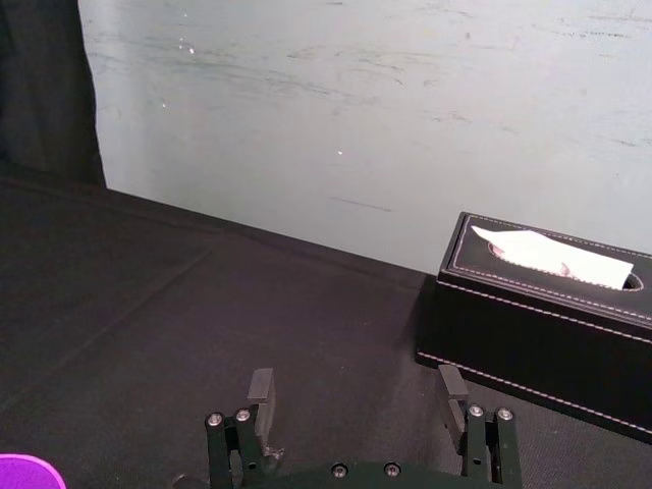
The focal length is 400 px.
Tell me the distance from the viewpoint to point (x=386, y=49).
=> Depth: 62.4 cm.
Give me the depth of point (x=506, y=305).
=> It's roughly 28.8 cm from the lens.
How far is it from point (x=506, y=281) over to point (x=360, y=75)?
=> About 48.6 cm, straight-line.
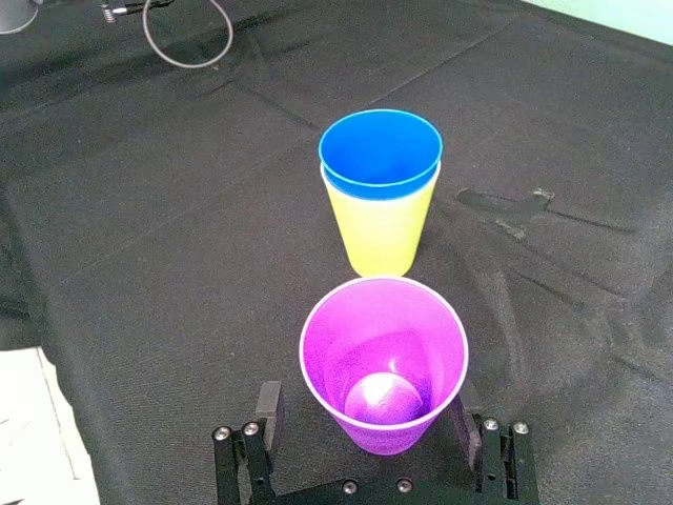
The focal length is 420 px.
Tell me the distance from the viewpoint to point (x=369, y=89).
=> Depth: 41.7 cm.
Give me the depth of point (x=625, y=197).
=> It's roughly 30.3 cm from the lens.
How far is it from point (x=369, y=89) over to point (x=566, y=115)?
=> About 18.5 cm, straight-line.
